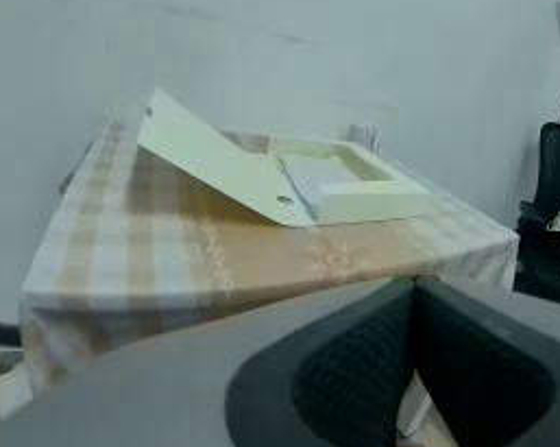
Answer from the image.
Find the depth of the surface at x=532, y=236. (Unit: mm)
1233
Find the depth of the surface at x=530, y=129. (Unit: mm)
1300
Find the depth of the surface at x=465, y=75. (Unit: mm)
1016
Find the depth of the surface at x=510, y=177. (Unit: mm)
1419
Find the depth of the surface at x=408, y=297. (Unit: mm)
106
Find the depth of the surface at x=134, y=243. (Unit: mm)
441
